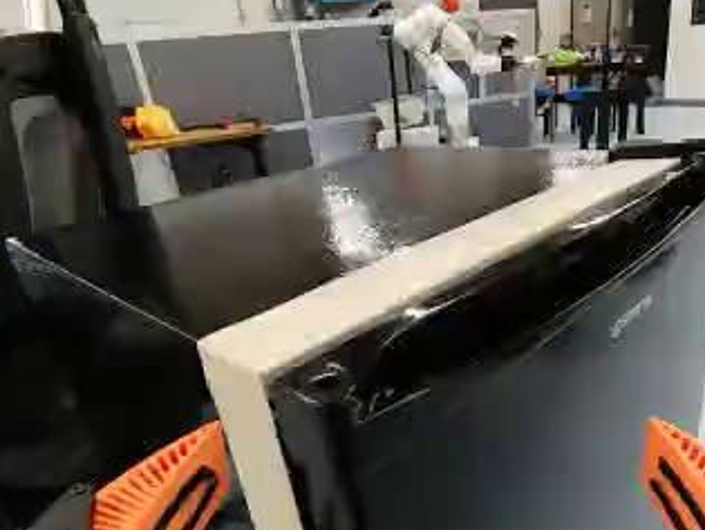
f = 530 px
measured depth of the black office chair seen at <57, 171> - 650 mm
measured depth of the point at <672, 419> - 421 mm
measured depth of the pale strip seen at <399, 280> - 244 mm
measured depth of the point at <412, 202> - 391 mm
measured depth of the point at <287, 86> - 3119 mm
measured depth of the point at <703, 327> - 437 mm
